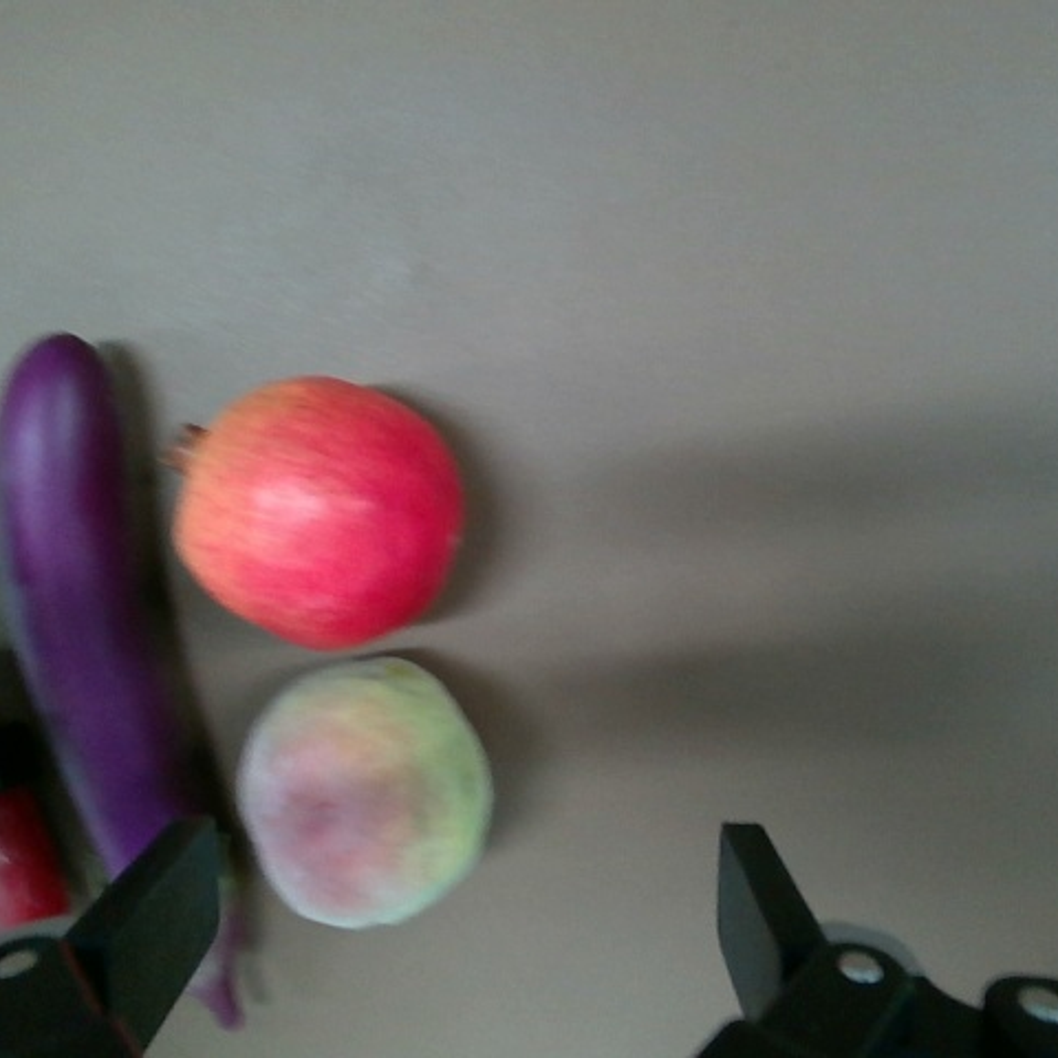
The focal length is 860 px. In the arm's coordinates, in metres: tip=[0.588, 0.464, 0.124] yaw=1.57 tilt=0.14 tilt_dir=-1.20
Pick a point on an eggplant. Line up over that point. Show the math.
Eggplant: at (65, 534)
Where the gripper would land: (544, 649)
Gap right in the picture ≈ -0.144 m
Gap up in the picture ≈ 0.044 m
Picture right, in the arm's axes = (cos(yaw), sin(yaw)) = (cos(1.57), sin(1.57)) = (0.001, 1.000)
Picture up, in the arm's axes = (-sin(yaw), cos(yaw)) = (-1.000, 0.001)
Move = gap right * picture right + gap up * picture up = -0.144 * (0.001, 1.000) + 0.044 * (-1.000, 0.001) = (-0.044, -0.144) m
New position = tip + move = (0.588, 0.464) + (-0.044, -0.144) = (0.544, 0.320) m
Length of the move = sqrt((-0.044)^2 + (-0.144)^2) = 0.151 m
Lined up before moving (within 0.02 m)? 0.151 >= 0.02, so no
